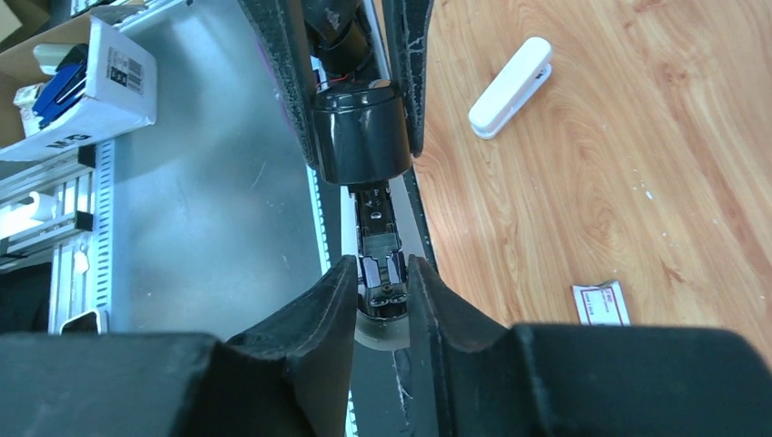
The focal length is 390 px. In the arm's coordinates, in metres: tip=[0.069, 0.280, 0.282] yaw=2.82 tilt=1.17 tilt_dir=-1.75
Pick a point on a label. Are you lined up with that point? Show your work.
Label: pixel (602, 309)
Where the gripper would land if lowered straight down: (460, 301)
Offset right in the image ≈ 0.126 m
Offset up in the image ≈ -0.010 m
Image right, in the arm's axes = (cos(yaw), sin(yaw)) = (cos(2.82), sin(2.82)) = (-0.949, 0.316)
Image up, in the arm's axes = (-sin(yaw), cos(yaw)) = (-0.316, -0.949)
Move = offset right · image right + offset up · image up = 0.126 · (-0.949, 0.316) + (-0.010) · (-0.316, -0.949) = (-0.116, 0.049) m
New position = tip + move = (0.069, 0.280) + (-0.116, 0.049) = (-0.047, 0.329) m
Distance to move = √((-0.116)² + 0.049²) = 0.126 m
Lined up (within 0.02 m)? 0.126 ≥ 0.02, so no
